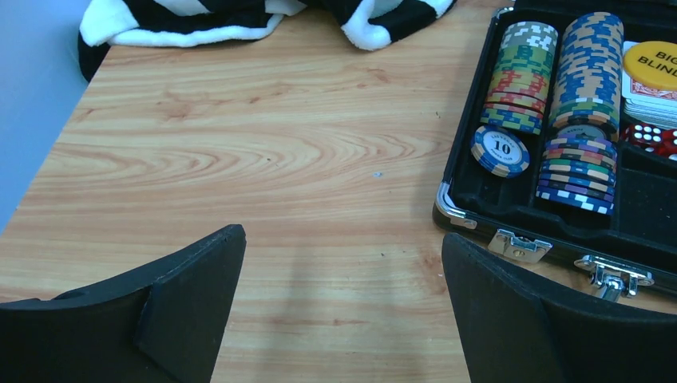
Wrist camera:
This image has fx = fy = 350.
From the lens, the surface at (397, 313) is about 20.6 cm away.
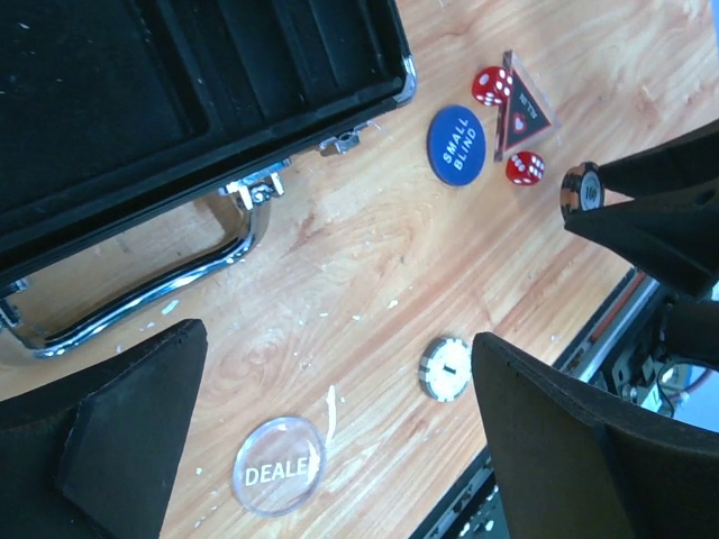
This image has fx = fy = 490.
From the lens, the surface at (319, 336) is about 25.3 cm away.
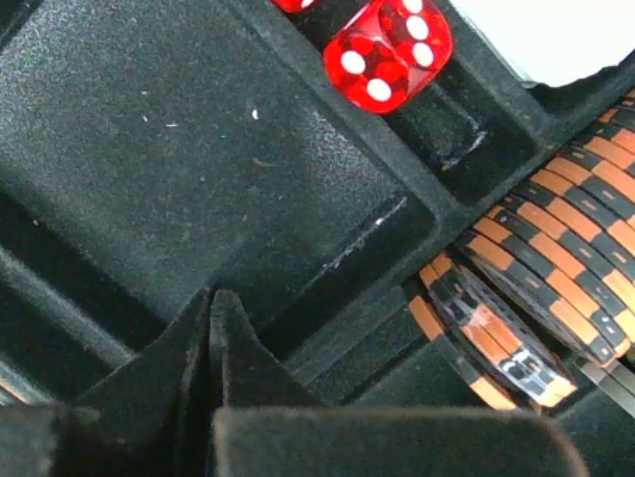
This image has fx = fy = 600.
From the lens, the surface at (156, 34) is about 12.7 cm away.
